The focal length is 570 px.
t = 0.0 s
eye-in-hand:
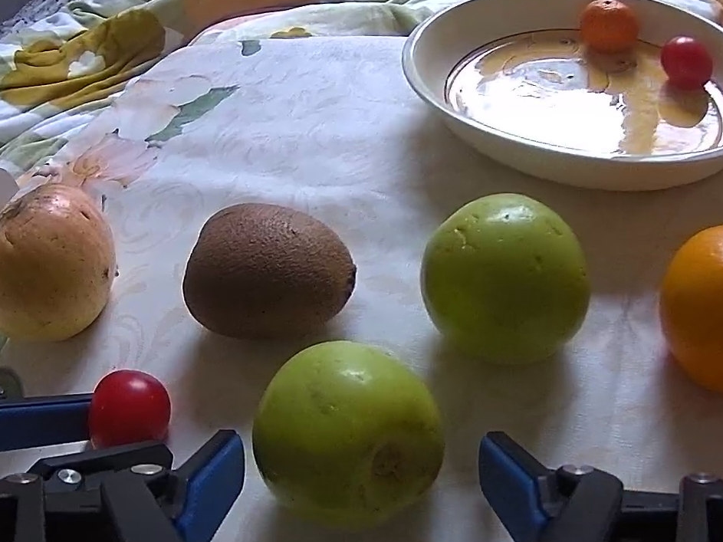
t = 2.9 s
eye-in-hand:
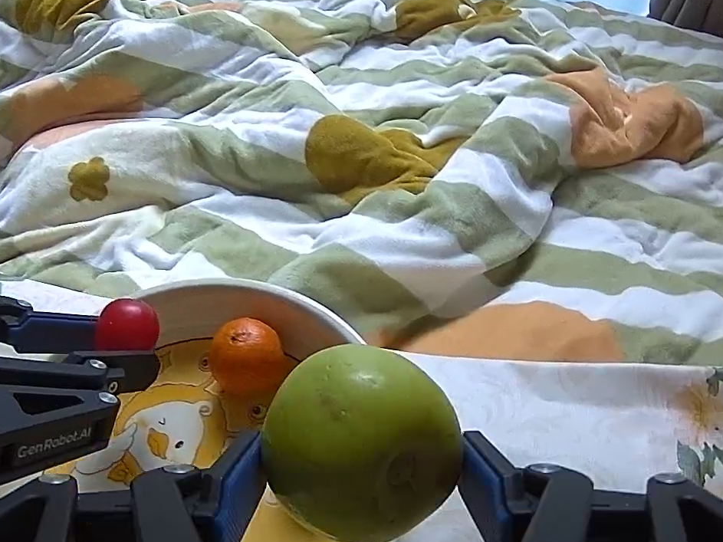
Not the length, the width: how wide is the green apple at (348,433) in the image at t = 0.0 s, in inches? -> 1.7 in
